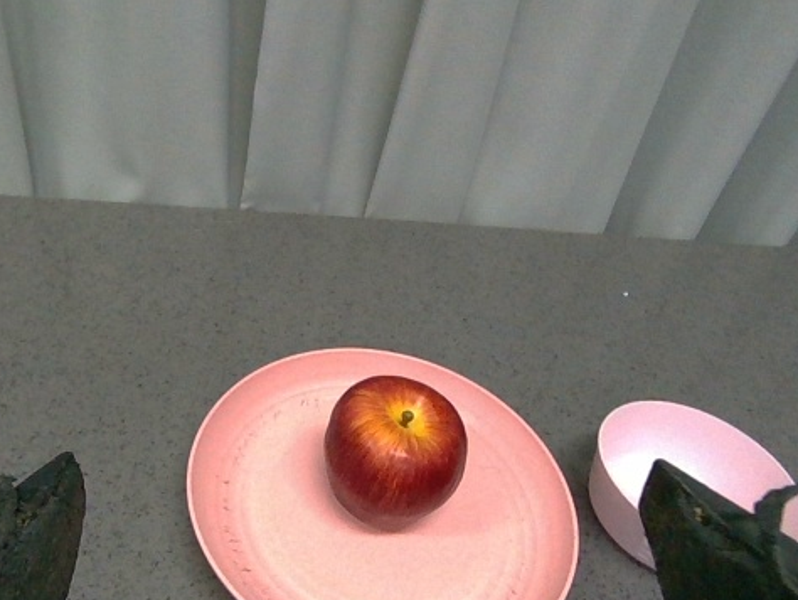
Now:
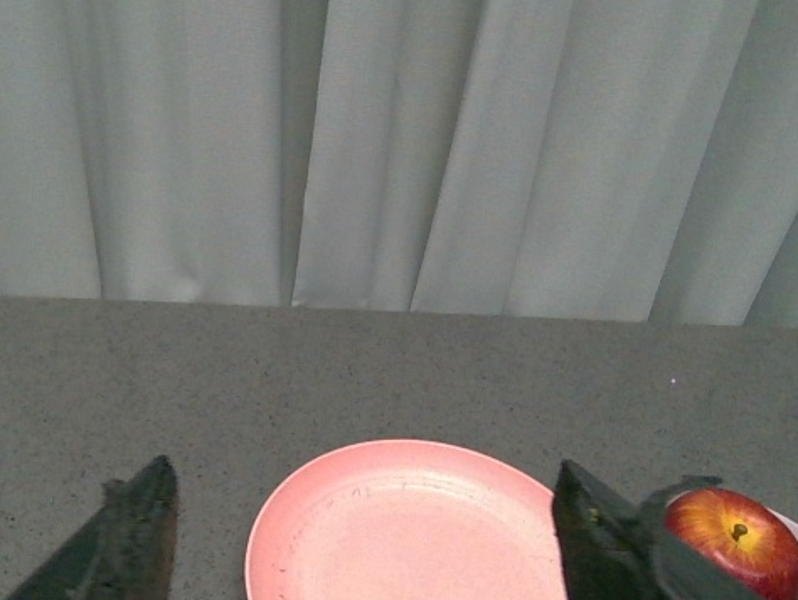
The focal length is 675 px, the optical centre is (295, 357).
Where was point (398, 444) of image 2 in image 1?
[348, 352]
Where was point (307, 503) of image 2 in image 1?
[253, 413]
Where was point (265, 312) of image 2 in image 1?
[211, 215]
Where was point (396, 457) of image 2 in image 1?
[346, 366]
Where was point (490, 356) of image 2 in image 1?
[445, 265]
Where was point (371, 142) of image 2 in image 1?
[327, 27]
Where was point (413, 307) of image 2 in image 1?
[368, 212]
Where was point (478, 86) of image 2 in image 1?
out of view
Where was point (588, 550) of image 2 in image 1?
on the gripper
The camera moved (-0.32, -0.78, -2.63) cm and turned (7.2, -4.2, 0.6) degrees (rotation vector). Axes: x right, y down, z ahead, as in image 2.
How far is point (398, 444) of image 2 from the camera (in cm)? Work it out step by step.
Match in image 1: (348, 352)
Lens distortion: small
Corrected for the turn = (348, 352) rotated by (-7.2, 4.2, -0.6) degrees = (399, 437)
Parallax in y = 437 − 444 = -7 px, too small to triangulate
Estimated depth ≈ 48.6 cm
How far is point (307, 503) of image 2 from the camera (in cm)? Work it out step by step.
Match in image 1: (253, 413)
Lens distortion: small
Corrected for the turn = (253, 413) rotated by (-7.2, 4.2, -0.6) degrees = (303, 500)
Parallax in x = 303 − 307 = -4 px, too small to triangulate
Estimated depth ≈ 45.2 cm
